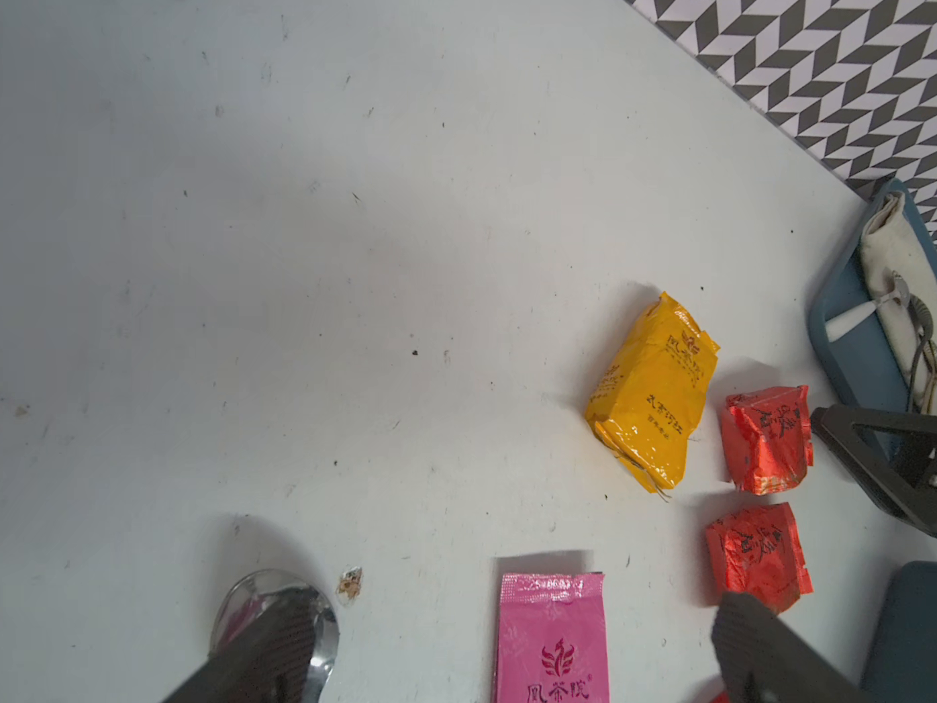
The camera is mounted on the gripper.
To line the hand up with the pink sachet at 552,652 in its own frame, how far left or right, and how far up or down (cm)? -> The sideways and vertical offset from the gripper's axis to the pink sachet at 552,652 is 4 cm right and 13 cm down.
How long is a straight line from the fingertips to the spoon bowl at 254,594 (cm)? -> Measured from the fingertips, the spoon bowl at 254,594 is 10 cm away.
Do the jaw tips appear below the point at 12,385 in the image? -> Yes.
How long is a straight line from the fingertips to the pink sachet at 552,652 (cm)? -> Measured from the fingertips, the pink sachet at 552,652 is 15 cm away.
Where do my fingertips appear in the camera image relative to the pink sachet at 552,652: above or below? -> In the camera image, the fingertips are above the pink sachet at 552,652.
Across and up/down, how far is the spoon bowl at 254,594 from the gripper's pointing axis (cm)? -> The sideways and vertical offset from the gripper's axis to the spoon bowl at 254,594 is 7 cm left and 6 cm down.
